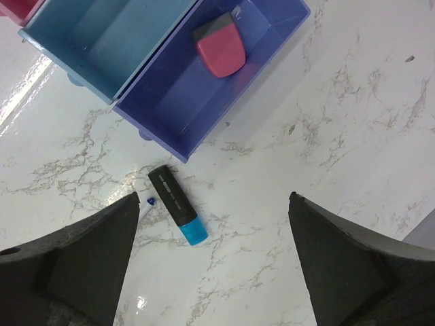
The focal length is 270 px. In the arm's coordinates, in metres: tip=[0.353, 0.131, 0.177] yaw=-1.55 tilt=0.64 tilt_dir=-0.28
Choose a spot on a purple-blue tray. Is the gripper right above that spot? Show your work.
Purple-blue tray: at (178, 98)
Where the gripper would land: (191, 162)
Error right in the image ≈ -0.004 m
Error up in the image ≈ 0.053 m
Image right, in the arm's axes = (cos(yaw), sin(yaw)) = (cos(-1.55), sin(-1.55)) = (0.021, -1.000)
Image up, in the arm's axes = (-sin(yaw), cos(yaw)) = (1.000, 0.021)
Move = error right × image right + error up × image up = -0.004 × (0.021, -1.000) + 0.053 × (1.000, 0.021) = (0.053, 0.005) m
Goal = tip + move = (0.353, 0.131) + (0.053, 0.005) = (0.406, 0.136) m
Length of the move = √(0.053² + 0.005²) = 0.053 m
Lined up (within 0.02 m)? 0.053 ≥ 0.02, so no
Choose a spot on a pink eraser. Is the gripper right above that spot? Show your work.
Pink eraser: at (220, 46)
Where the gripper would land: (191, 162)
Error right in the image ≈ 0.037 m
Error up in the image ≈ 0.102 m
Image right, in the arm's axes = (cos(yaw), sin(yaw)) = (cos(-1.55), sin(-1.55)) = (0.021, -1.000)
Image up, in the arm's axes = (-sin(yaw), cos(yaw)) = (1.000, 0.021)
Move = error right × image right + error up × image up = 0.037 × (0.021, -1.000) + 0.102 × (1.000, 0.021) = (0.103, -0.035) m
Goal = tip + move = (0.353, 0.131) + (0.103, -0.035) = (0.456, 0.096) m
Length of the move = √(0.103² + (-0.035)²) = 0.109 m
Lined up (within 0.02 m)? 0.109 ≥ 0.02, so no
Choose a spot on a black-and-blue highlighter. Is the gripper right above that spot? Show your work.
Black-and-blue highlighter: at (178, 214)
Where the gripper would land: (191, 162)
Error right in the image ≈ -0.011 m
Error up in the image ≈ -0.077 m
Image right, in the arm's axes = (cos(yaw), sin(yaw)) = (cos(-1.55), sin(-1.55)) = (0.021, -1.000)
Image up, in the arm's axes = (-sin(yaw), cos(yaw)) = (1.000, 0.021)
Move = error right × image right + error up × image up = -0.011 × (0.021, -1.000) + (-0.077) × (1.000, 0.021) = (-0.077, 0.009) m
Goal = tip + move = (0.353, 0.131) + (-0.077, 0.009) = (0.276, 0.140) m
Length of the move = √((-0.077)² + 0.009²) = 0.078 m
Lined up (within 0.02 m)? 0.078 ≥ 0.02, so no
